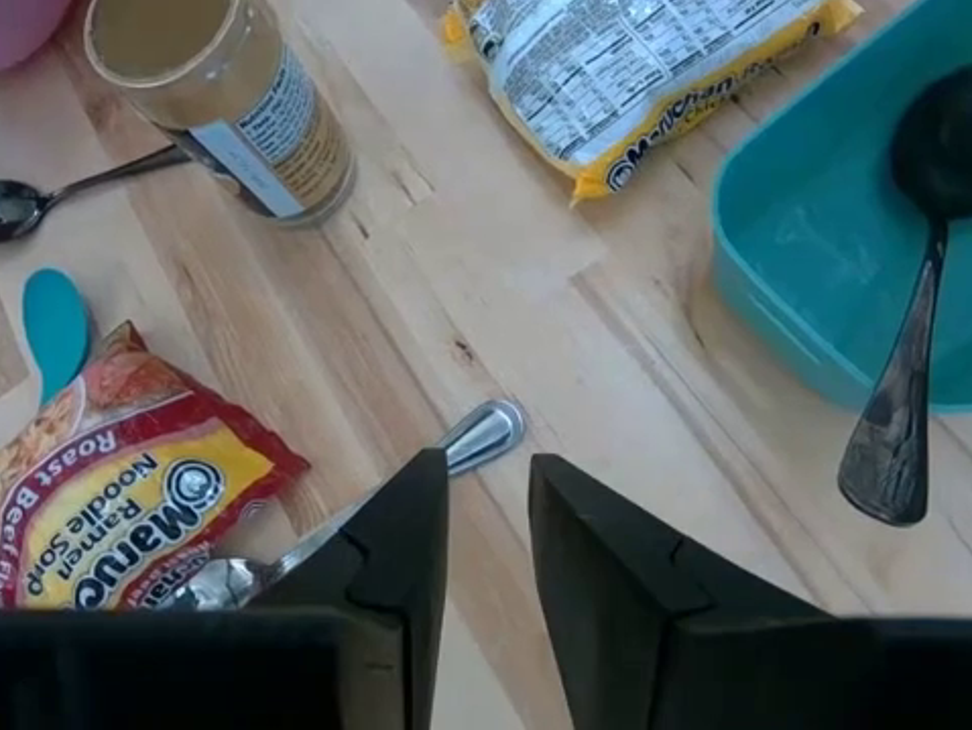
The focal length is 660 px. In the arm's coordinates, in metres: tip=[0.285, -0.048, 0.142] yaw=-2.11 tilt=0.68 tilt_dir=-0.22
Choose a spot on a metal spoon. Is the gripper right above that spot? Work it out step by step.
Metal spoon: at (480, 430)
Going straight down, the gripper lands at: (555, 523)
Offset right in the image ~ -0.028 m
Offset up in the image ~ 0.037 m
Image right, in the arm's axes = (cos(yaw), sin(yaw)) = (cos(-2.11), sin(-2.11)) = (-0.513, -0.858)
Image up, in the arm's axes = (-sin(yaw), cos(yaw)) = (0.858, -0.513)
Move = offset right * image right + offset up * image up = -0.028 * (-0.513, -0.858) + 0.037 * (0.858, -0.513) = (0.046, 0.005) m
Goal = tip + move = (0.285, -0.048) + (0.046, 0.005) = (0.331, -0.043) m
Distance to move = sqrt(0.046**2 + 0.005**2) = 0.046 m
Lined up (within 0.02 m)? 0.046 >= 0.02, so no
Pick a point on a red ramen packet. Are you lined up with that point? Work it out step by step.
Red ramen packet: at (104, 487)
Going straight down, the gripper lands at: (555, 523)
Offset right in the image ~ -0.168 m
Offset up in the image ~ 0.012 m
Image right, in the arm's axes = (cos(yaw), sin(yaw)) = (cos(-2.11), sin(-2.11)) = (-0.513, -0.858)
Image up, in the arm's axes = (-sin(yaw), cos(yaw)) = (0.858, -0.513)
Move = offset right * image right + offset up * image up = -0.168 * (-0.513, -0.858) + 0.012 * (0.858, -0.513) = (0.096, 0.138) m
Goal = tip + move = (0.285, -0.048) + (0.096, 0.138) = (0.381, 0.090) m
Distance to move = sqrt(0.096**2 + 0.138**2) = 0.168 m
Lined up (within 0.02 m)? 0.168 >= 0.02, so no
